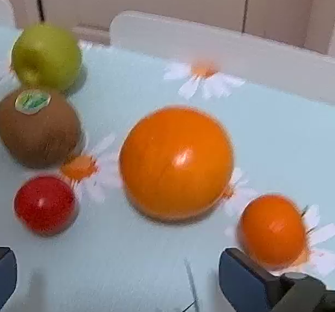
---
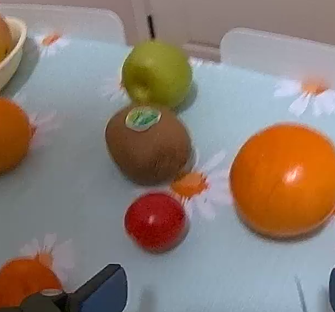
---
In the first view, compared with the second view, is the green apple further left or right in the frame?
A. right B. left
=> B.
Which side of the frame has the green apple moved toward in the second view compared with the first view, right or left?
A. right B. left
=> A.
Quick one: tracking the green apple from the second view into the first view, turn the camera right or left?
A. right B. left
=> B.
